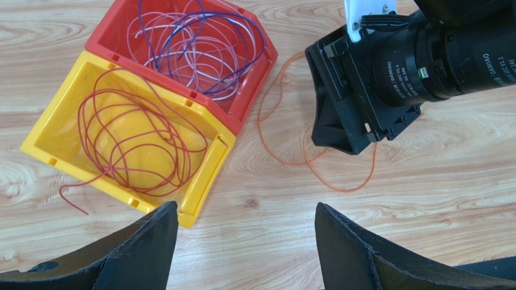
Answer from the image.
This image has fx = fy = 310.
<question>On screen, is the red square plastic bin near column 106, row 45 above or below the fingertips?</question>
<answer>above</answer>
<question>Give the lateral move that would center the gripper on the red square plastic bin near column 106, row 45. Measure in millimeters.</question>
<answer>left: 153 millimeters</answer>
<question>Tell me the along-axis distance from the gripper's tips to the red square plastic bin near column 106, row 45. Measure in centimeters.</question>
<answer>23.1 centimeters</answer>
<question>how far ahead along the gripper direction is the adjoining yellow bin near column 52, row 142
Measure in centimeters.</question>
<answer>13.8 centimeters</answer>
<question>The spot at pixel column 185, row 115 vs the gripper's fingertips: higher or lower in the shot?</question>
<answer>higher</answer>
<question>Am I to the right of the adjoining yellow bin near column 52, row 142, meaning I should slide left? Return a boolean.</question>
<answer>true</answer>
